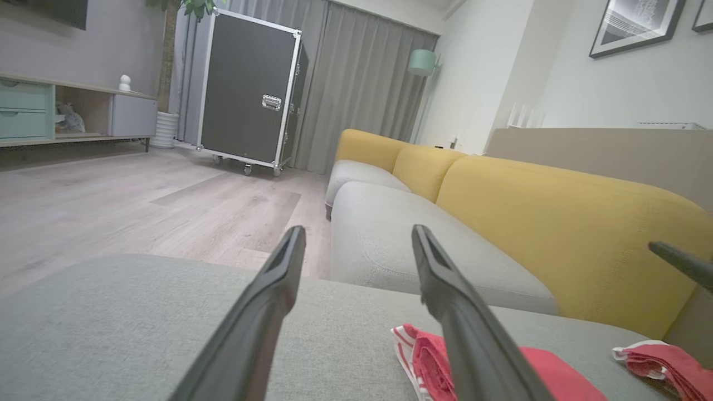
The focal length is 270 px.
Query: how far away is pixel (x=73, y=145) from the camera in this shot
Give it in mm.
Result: 2049 millimeters.
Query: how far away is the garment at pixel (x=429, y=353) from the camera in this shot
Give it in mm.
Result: 261 millimeters.
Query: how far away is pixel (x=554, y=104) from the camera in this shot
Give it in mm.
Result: 1660 millimeters.
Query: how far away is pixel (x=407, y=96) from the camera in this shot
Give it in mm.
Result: 3522 millimeters.
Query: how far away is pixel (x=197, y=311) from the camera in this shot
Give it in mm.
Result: 293 millimeters.
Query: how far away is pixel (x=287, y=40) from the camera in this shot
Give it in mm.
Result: 2220 millimeters.
